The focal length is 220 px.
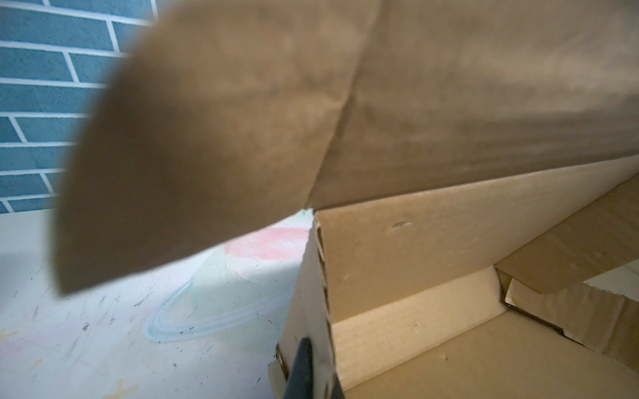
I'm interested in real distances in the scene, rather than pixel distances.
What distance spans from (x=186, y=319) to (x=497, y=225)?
0.982 ft

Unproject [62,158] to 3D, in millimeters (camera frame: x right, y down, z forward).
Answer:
(-424, -98, 383)

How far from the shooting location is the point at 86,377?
0.189 m

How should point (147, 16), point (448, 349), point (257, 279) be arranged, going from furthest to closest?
point (147, 16), point (257, 279), point (448, 349)

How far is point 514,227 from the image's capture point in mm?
192

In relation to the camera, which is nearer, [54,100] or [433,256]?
[433,256]

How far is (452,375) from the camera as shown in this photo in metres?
0.196

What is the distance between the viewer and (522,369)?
0.200 meters

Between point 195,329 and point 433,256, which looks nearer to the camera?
point 433,256

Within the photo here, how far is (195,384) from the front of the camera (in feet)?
0.624

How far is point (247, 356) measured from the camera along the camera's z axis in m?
0.212

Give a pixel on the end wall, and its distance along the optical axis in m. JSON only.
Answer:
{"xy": [313, 310], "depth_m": 0.081}

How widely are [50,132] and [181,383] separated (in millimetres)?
439

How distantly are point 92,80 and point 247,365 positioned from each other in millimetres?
456

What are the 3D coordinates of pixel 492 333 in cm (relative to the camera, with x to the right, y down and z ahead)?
(19.3, 11.4, 23.6)

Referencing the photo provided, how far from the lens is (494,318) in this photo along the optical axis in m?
0.255

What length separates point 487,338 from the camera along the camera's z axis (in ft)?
0.757
